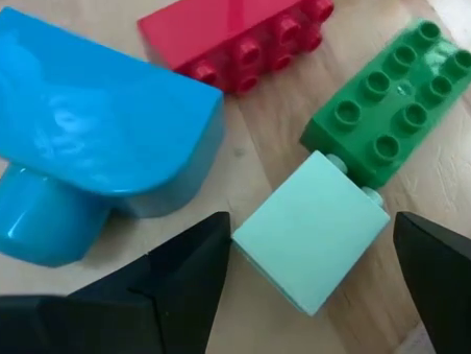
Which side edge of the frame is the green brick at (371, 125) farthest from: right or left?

left

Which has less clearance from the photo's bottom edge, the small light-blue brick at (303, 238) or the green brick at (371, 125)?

the small light-blue brick

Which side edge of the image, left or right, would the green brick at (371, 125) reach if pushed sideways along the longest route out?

left

